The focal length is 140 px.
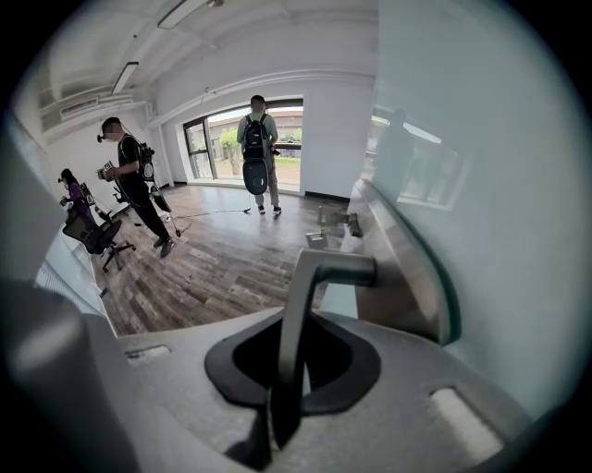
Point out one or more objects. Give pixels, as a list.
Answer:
- grey metal door handle [338, 269]

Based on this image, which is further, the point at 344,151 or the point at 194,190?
the point at 194,190

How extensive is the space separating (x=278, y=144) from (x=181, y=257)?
2465 millimetres

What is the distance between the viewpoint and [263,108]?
4.427ft

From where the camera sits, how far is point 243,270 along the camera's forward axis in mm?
1274

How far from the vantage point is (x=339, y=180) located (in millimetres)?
2275

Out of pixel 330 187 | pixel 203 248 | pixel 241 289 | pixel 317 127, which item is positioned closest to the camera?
pixel 241 289

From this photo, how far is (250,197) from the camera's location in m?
2.508

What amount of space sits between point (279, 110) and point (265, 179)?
1614 mm

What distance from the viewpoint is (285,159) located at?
100.03 inches

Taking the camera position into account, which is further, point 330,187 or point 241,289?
point 330,187

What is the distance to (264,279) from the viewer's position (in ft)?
3.992

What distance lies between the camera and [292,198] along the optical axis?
8.310 ft

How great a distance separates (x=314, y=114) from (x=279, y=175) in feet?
4.389

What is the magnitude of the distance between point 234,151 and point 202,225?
204.8 centimetres

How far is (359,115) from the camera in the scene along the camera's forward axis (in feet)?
5.152

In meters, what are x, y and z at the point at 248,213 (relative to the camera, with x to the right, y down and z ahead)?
(-0.784, -0.331, 2.050)

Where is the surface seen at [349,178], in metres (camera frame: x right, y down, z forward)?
(0.838, -0.960, 2.191)
